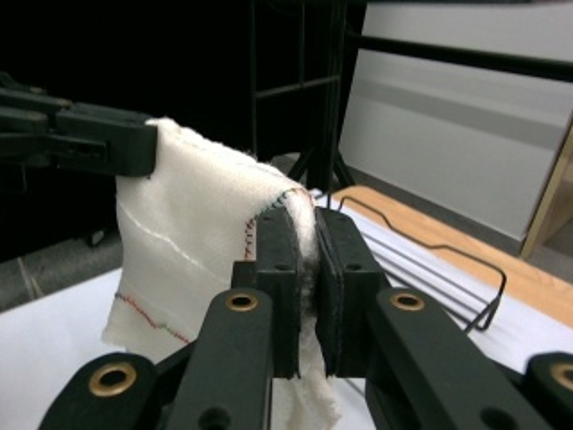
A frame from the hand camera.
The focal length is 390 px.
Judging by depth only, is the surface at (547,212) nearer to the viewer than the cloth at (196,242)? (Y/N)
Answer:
N
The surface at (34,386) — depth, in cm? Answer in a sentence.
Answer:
The camera sees the surface at (34,386) at a depth of 30.1 cm.
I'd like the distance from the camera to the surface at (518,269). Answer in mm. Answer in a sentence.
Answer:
The surface at (518,269) is at a depth of 457 mm.
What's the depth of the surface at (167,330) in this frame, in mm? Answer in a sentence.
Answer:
The surface at (167,330) has a depth from the camera of 180 mm.
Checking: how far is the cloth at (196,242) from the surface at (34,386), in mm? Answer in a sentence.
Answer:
In the real scene, the cloth at (196,242) and the surface at (34,386) are separated by 250 mm, point to point.
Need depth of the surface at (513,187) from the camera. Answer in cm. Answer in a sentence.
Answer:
The surface at (513,187) is at a depth of 135.1 cm.
